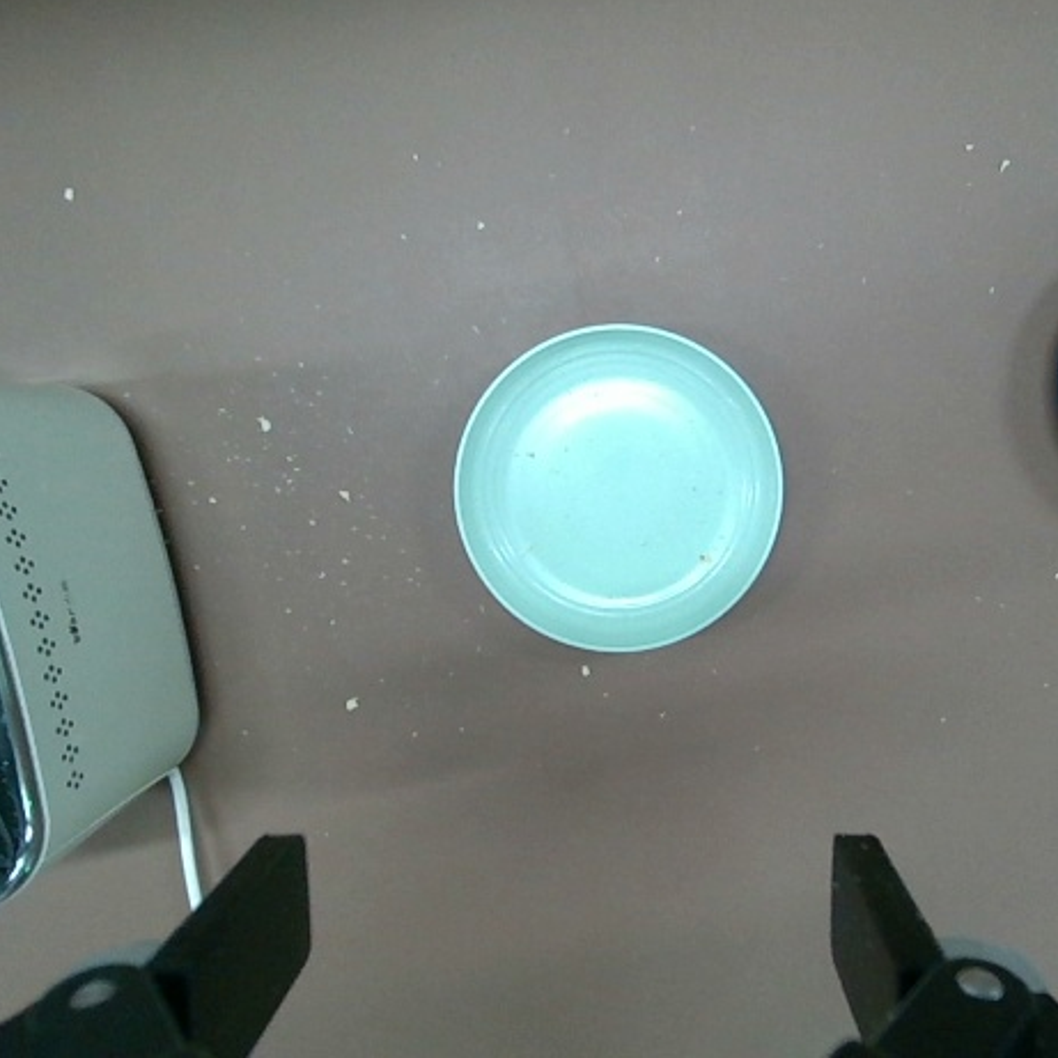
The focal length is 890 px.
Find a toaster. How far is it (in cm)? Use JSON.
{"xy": [42, 703], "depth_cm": 40.5}
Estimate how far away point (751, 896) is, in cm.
59.2
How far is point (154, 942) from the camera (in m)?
0.58
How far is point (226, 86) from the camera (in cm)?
52.7
